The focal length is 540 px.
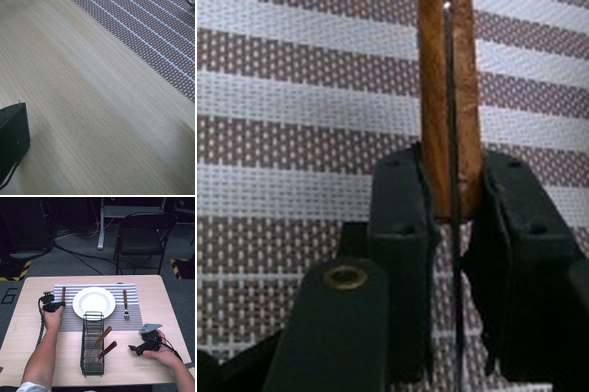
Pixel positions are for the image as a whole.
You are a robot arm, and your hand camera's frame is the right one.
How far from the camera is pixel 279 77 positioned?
124mm

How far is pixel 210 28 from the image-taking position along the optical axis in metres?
0.123

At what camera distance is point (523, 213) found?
82 mm

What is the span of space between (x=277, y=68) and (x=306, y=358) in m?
0.084

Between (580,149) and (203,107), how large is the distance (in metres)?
0.101

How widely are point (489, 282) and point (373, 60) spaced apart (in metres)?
0.073

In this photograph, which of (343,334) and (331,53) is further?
(331,53)

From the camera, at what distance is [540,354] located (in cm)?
8.1

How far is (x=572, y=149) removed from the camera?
15.0 cm

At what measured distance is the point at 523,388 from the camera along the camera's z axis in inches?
4.37

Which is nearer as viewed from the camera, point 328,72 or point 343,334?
point 343,334

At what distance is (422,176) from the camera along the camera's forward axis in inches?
3.69

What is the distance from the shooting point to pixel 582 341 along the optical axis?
0.215ft

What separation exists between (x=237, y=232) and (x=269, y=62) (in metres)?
0.042

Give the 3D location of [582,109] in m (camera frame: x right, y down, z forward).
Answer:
(0.057, -0.026, 0.159)

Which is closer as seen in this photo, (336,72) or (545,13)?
(336,72)

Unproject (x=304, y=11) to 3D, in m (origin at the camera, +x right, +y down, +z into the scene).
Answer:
(-0.023, -0.047, 0.135)
